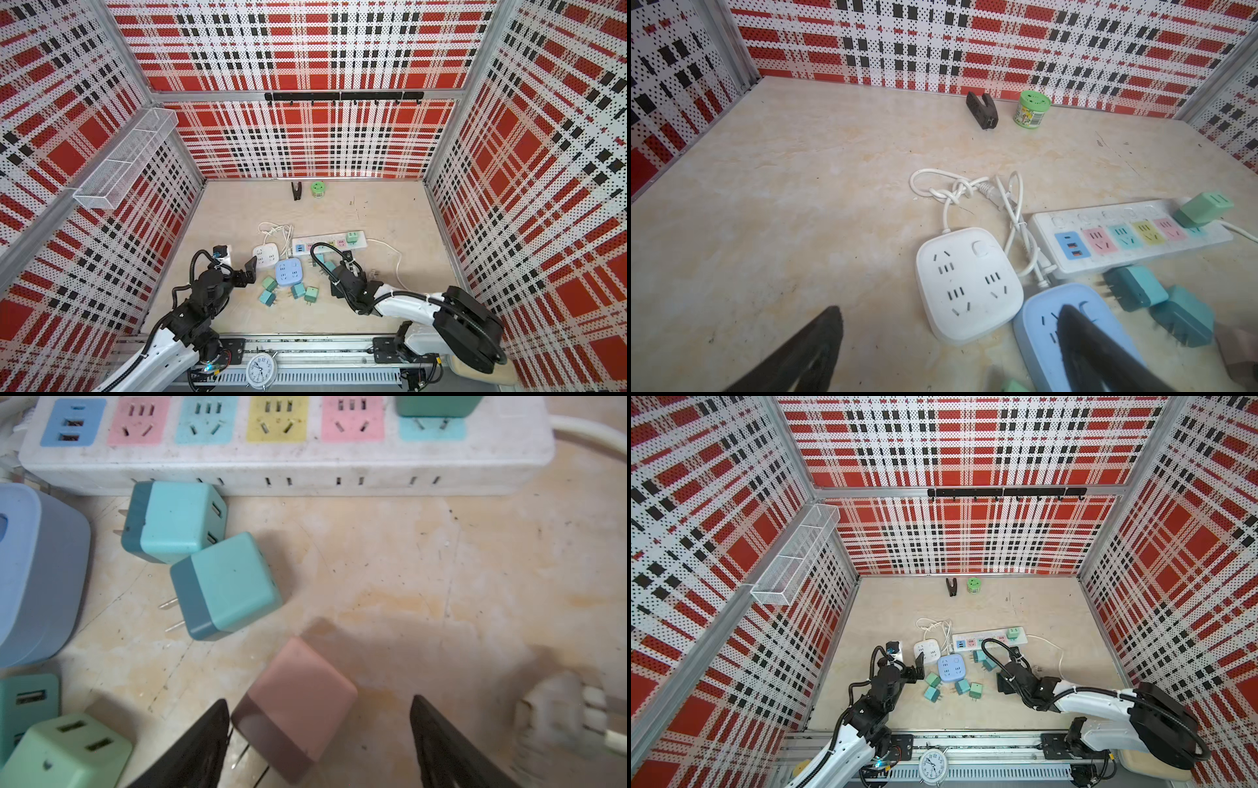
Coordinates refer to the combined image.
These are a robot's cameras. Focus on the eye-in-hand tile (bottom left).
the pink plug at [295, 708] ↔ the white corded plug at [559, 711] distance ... 4 inches.
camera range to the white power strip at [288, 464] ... 5 inches.
